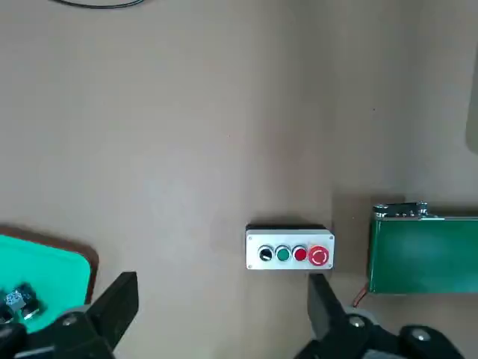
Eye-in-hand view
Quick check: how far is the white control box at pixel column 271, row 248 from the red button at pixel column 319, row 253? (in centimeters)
Roughly 9 centimeters in a straight line.
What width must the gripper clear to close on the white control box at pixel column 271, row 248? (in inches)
Close to 3 inches.
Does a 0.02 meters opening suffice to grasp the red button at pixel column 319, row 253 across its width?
nope
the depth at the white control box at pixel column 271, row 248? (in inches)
22 inches from the camera.
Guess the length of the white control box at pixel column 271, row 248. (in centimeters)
17 centimeters end to end.
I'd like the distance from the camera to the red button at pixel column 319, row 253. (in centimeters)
Somewhere near 55 centimeters.
